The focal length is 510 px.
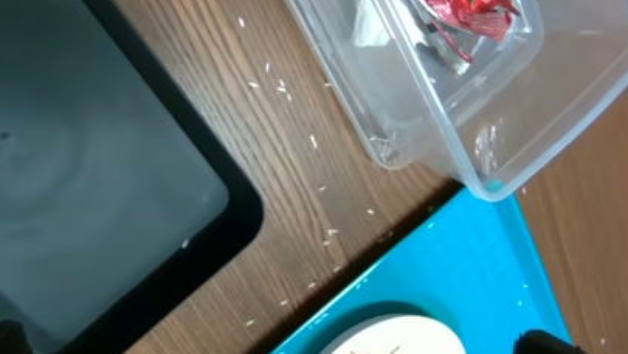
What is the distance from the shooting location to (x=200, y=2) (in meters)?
0.31

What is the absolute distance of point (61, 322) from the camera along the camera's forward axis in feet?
1.02

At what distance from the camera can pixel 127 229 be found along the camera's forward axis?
31.7 centimetres

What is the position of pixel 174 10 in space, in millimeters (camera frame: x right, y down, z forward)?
(-86, -102, 302)

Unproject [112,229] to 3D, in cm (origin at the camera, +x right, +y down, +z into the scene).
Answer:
(-12.9, 3.3, 31.3)

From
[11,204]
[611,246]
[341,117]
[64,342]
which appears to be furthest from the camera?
[611,246]

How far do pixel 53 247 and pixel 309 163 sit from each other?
0.595 ft

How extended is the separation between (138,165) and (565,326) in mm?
473

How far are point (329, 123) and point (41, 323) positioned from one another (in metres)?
0.24

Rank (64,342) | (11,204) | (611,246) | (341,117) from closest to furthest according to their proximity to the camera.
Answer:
(11,204), (64,342), (341,117), (611,246)

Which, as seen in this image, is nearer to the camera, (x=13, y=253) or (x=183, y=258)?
(x=13, y=253)

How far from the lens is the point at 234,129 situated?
1.113 ft

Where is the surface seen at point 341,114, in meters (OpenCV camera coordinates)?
(0.020, -0.046, 0.376)

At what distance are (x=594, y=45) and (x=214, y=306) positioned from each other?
33.7 centimetres

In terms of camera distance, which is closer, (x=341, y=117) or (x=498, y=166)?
(x=498, y=166)

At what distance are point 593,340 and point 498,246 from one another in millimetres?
230

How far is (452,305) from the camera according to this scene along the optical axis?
1.567ft

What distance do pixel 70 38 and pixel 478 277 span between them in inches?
15.65

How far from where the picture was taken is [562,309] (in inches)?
22.24

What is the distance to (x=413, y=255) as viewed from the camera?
1.441 ft

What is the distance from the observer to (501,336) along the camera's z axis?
20.57 inches

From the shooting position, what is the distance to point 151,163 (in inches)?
12.38

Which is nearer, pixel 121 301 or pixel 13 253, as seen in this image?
pixel 13 253
